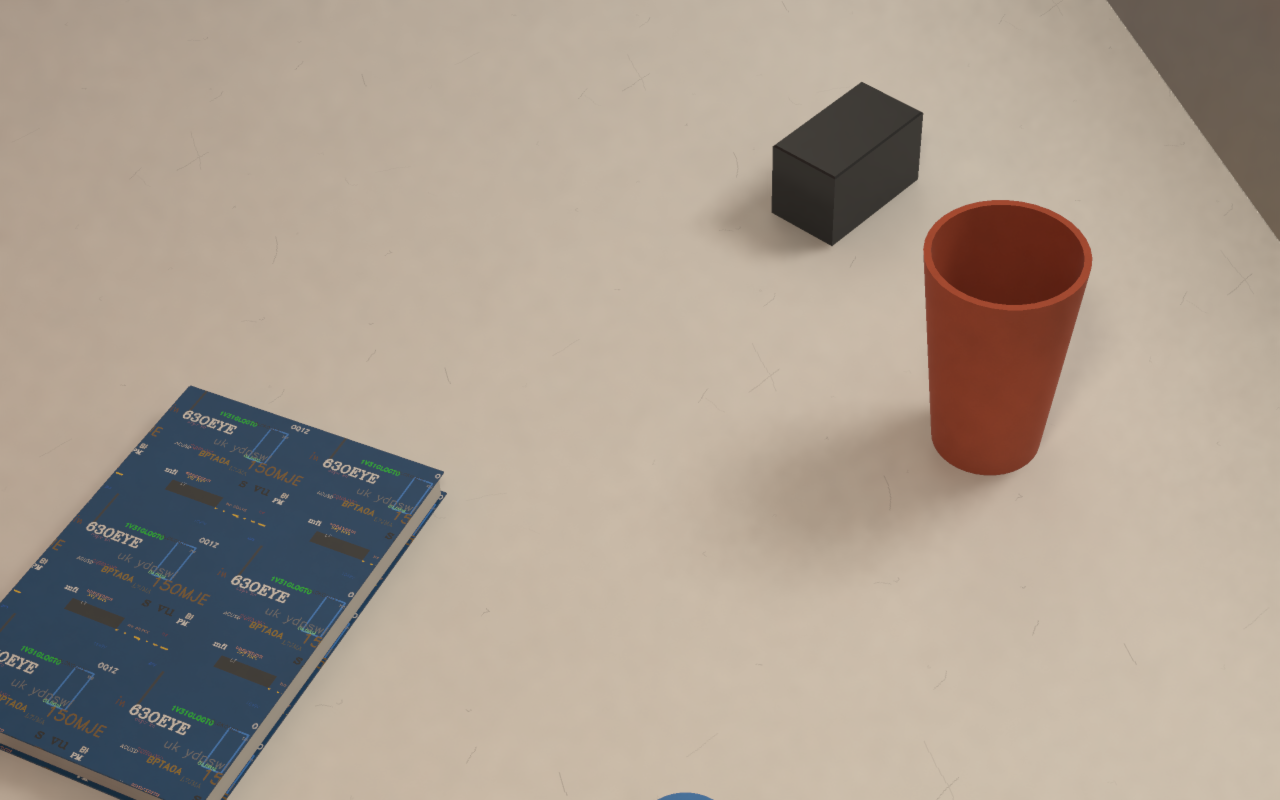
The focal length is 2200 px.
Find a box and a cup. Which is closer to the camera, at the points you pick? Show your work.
Box: at (846, 163), depth ≈ 99.0 cm
Cup: at (998, 344), depth ≈ 84.6 cm
Comparison: 84.6 < 99.0
Closer to the camera: cup
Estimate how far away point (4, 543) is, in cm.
89.7
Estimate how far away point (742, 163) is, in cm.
105.8
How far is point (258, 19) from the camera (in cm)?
115.3
